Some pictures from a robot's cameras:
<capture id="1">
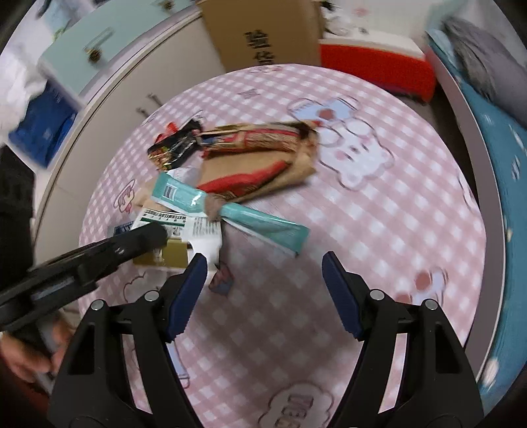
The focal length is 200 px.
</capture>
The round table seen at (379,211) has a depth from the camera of 15.6 centimeters.
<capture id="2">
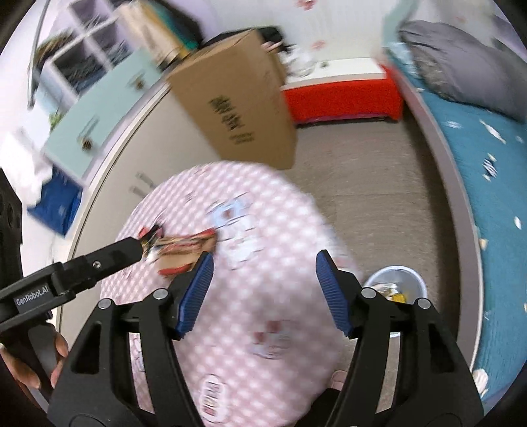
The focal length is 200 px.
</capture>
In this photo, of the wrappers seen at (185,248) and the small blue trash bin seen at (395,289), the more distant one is the small blue trash bin.
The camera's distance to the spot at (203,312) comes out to 26.7 centimeters.
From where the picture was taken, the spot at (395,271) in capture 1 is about 13.3 centimeters away.
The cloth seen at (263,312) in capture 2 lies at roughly 23.9 centimeters from the camera.
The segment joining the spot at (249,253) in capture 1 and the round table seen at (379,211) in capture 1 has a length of 11.8 centimeters.
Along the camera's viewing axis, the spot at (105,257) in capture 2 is 9.2 centimeters out.
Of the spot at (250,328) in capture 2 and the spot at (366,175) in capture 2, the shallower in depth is the spot at (250,328) in capture 2.
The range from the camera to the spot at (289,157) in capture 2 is 124.3 centimeters.
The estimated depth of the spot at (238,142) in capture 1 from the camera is 16.3 centimeters.
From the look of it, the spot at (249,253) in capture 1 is 17.1 centimeters from the camera.
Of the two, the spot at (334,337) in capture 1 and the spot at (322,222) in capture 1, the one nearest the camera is the spot at (334,337) in capture 1.
